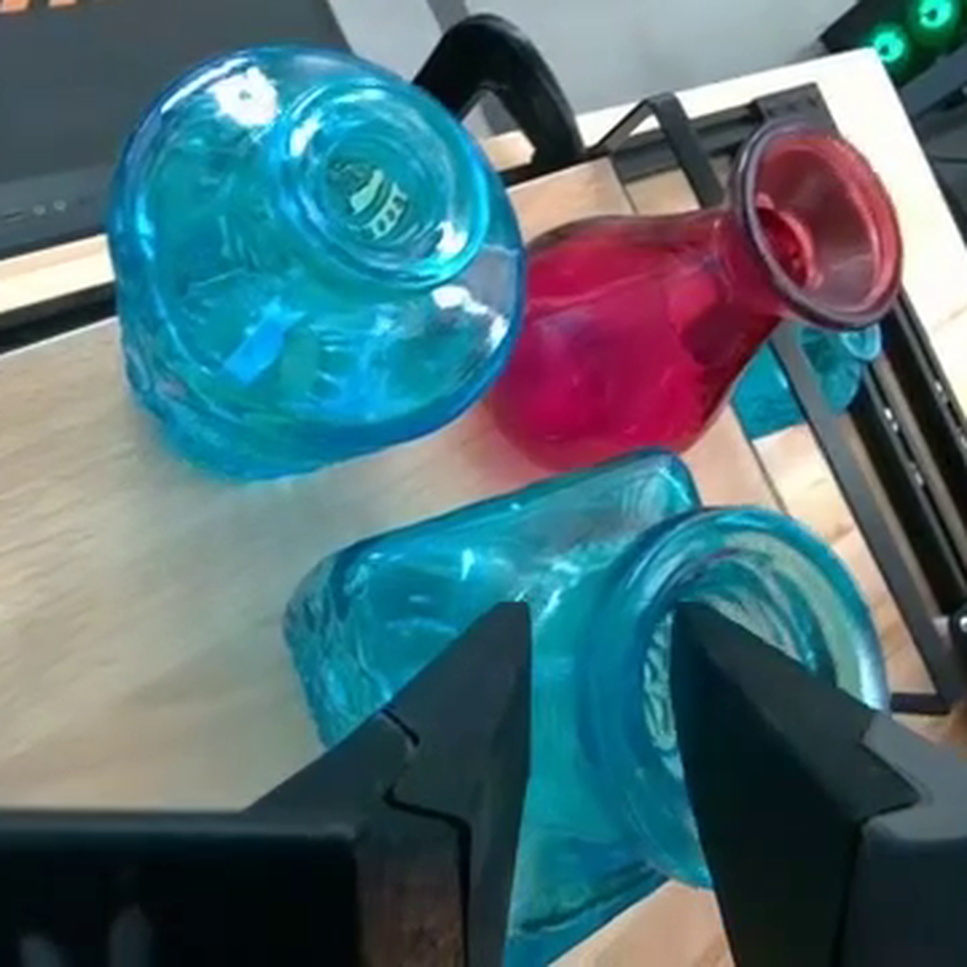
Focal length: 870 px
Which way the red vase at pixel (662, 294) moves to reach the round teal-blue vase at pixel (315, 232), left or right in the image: left.
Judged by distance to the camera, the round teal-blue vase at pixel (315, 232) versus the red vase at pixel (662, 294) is closer.
